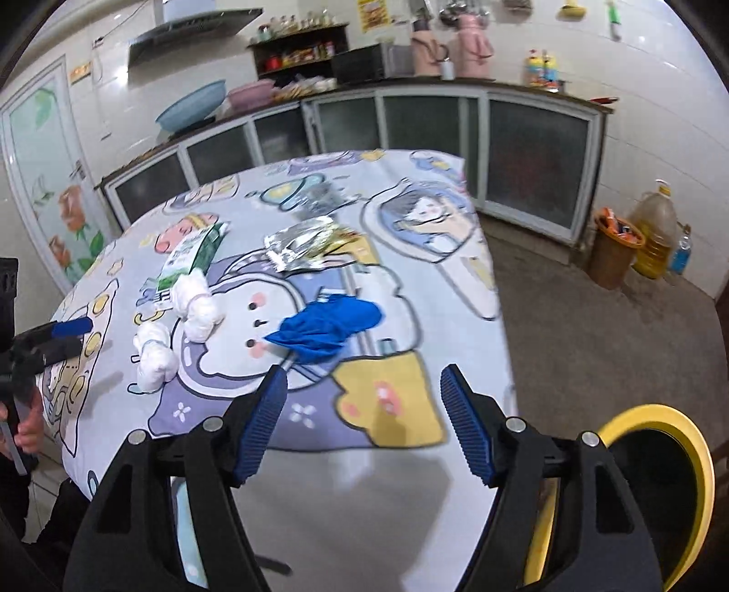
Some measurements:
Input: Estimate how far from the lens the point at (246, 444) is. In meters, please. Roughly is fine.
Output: Its depth is about 0.07 meters.
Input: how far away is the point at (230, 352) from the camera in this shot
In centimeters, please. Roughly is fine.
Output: Its depth is about 23 centimeters.
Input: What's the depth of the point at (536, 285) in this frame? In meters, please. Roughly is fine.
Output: Its depth is about 0.98 meters.
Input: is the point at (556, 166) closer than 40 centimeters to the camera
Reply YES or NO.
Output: NO
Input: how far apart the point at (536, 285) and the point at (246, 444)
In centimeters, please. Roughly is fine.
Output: I'd say 117 centimeters.
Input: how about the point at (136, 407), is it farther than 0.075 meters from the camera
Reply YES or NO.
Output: YES
